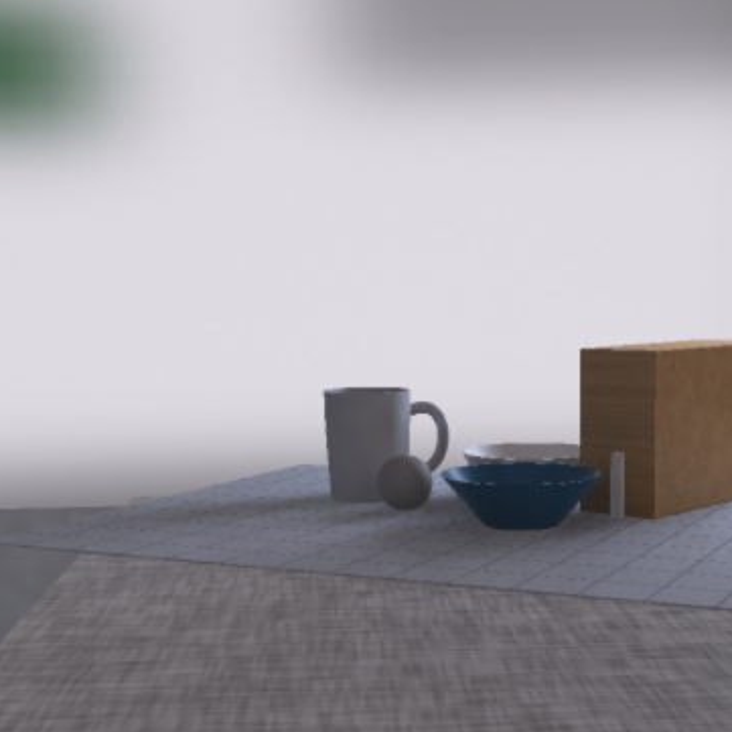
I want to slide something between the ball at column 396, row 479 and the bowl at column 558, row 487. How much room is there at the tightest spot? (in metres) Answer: 0.032
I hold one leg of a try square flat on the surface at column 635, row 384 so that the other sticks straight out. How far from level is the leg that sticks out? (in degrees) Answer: 0
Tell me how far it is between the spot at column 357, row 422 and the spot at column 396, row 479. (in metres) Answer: 0.074
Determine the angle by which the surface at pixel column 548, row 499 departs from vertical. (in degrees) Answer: 40
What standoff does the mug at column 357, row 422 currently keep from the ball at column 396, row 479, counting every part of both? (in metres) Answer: 0.021
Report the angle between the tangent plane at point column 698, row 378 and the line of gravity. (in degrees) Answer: 0
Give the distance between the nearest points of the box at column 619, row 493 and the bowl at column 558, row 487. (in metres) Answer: 0.007
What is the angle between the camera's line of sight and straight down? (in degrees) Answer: 86
